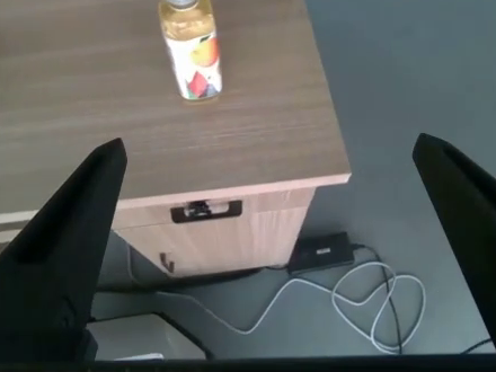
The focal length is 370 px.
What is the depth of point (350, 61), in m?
1.486
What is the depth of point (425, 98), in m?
1.405
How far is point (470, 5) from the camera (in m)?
1.616
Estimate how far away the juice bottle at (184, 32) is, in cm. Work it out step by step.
Actual size ≈ 5.9 cm
Opposite edges: (164, 36), (215, 28)
Apparent size = √((215 − 164)² + (36 − 28)²) = 52 px
Depth = focal length × actual size ÷ apparent size = 370 × 5.9 ÷ 52 = 42.0 cm
